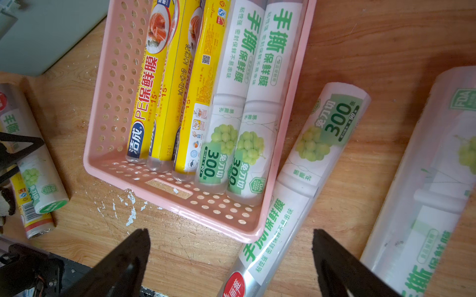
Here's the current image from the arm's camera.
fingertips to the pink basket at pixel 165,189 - 14.6 centimetres
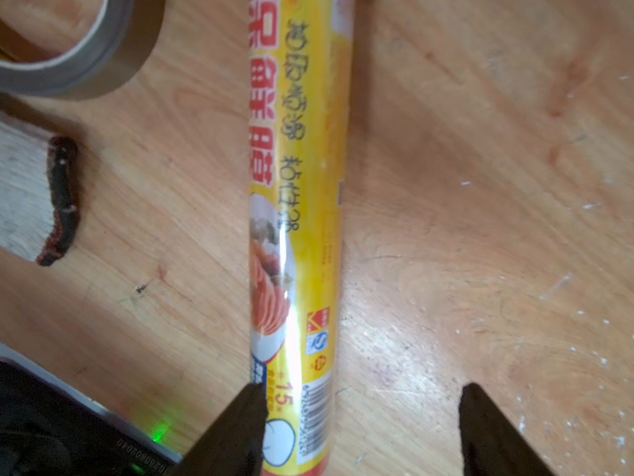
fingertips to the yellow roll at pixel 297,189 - 7.1 centimetres
